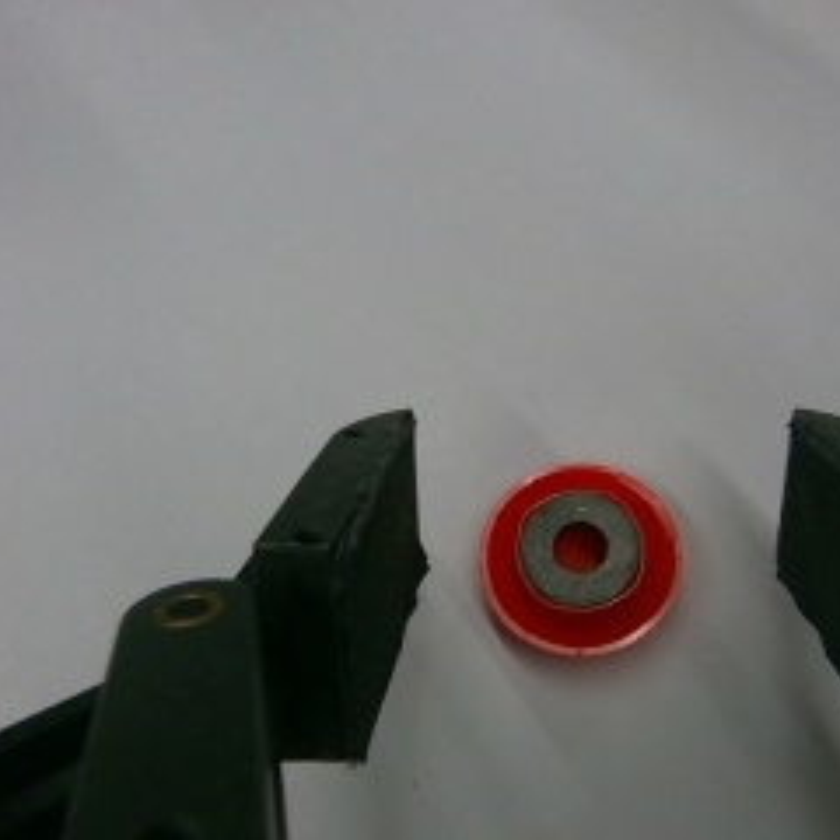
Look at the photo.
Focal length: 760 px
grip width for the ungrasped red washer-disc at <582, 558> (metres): 0.028
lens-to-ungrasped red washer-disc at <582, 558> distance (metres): 0.113
